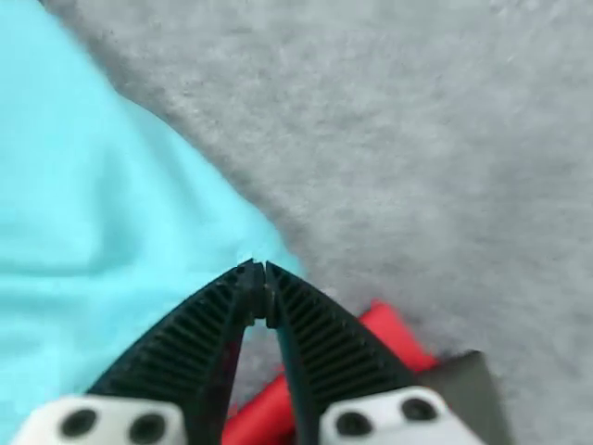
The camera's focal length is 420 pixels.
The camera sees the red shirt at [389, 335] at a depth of 0.18 m.
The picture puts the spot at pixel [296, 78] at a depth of 0.16 m.
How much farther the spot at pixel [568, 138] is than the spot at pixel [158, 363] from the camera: 0.08 m.
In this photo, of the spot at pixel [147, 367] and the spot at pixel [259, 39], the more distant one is the spot at pixel [259, 39].
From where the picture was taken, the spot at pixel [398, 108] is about 0.16 m away.
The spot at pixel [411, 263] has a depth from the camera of 0.18 m.
